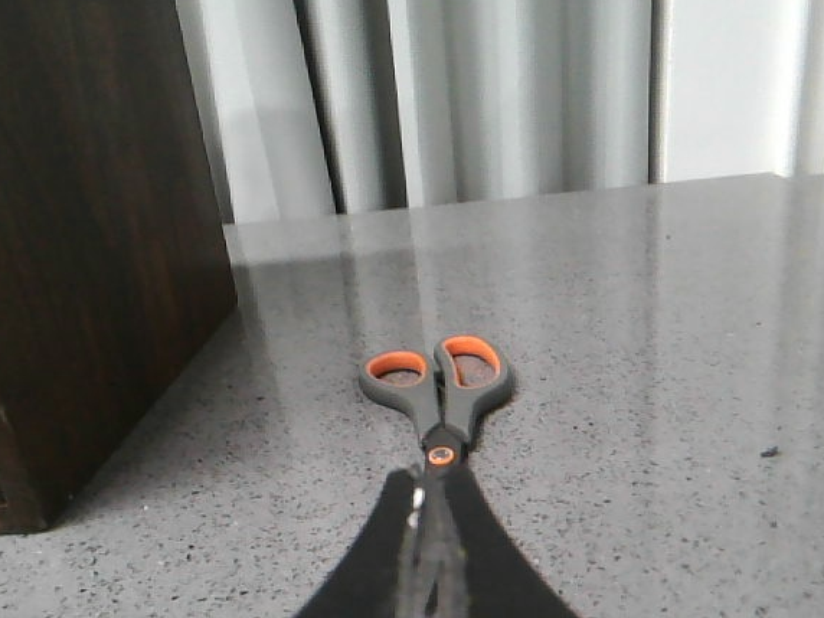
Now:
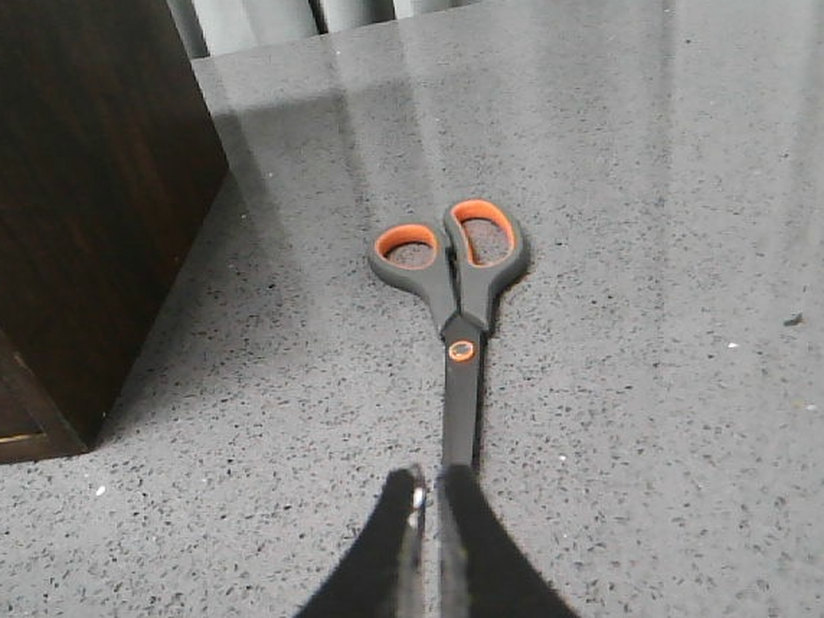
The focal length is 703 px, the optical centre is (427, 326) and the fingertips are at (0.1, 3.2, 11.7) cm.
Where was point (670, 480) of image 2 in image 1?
[647, 586]
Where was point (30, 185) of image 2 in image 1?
[53, 260]
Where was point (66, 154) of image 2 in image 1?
[92, 245]
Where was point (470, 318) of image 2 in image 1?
[453, 430]
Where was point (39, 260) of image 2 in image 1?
[45, 327]
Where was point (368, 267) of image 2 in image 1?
[357, 387]
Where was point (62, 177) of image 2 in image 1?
[83, 263]
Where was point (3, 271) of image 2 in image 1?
[9, 326]
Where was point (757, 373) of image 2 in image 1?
[734, 496]
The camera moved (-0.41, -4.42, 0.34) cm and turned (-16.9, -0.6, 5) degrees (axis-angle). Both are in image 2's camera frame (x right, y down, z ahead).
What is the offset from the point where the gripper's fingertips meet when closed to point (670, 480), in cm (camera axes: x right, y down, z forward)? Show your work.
Match in image 1: (647, 586)
Lens distortion: small
Without the rotation = (647, 586) rotated by (16.9, 0.6, -5) degrees = (654, 349)
Disparity in y = 349 - 480 = -131 px
Pixels from centre = 349 - 326 = 23 px
Depth = (focal length * move down - pixels from centre * move ahead) / disparity = (703 * (-4.42) - 23 * 0.34) / (-131) = (-3107.26 - 7.82) / (-131) = -3115.08 / (-131) = 23.8 cm
Right of the camera = (x - centre x) * depth / focal length = (670 - 427) * 23.8 / 703 = 8.2 cm
Down from the camera = (y - centre y) * depth / focal length = (480 - 326) * 23.8 / 703 = 5.2 cm
Offset = (right, down, depth) - fingertips = (8.2, 5.2, 23.8) - (0.1, 3.2, 11.7) = (8.1, 2.0, 12.1) cm
If I closed now, would that point be between the fingertips? no
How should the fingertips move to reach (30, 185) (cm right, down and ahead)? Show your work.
Match in image 1: (53, 260)
Lens distortion: small
Without the rotation = (53, 260) rotated by (16.9, 0.6, -5) degrees = (23, 76)
Disparity in y = 76 - 185 = -109 px
Pixels from centre = 76 - 326 = -250 px
Depth = (focal length * move down - pixels from centre * move ahead) / disparity = (703 * (-4.42) - (-250) * 0.34) / (-109) = (-3107.26 - (-85)) / (-109) = -3022.26 / (-109) = 27.7 cm
Right of the camera ~ -15.4 cm
Down from the camera ~ -5.5 cm
Offset = (right, down, depth) - fingertips = (-15.4, -5.5, 27.7) - (0.1, 3.2, 11.7) = (-15.5, -8.7, 16.0) cm
If I closed now, would that point be between the fingertips? no
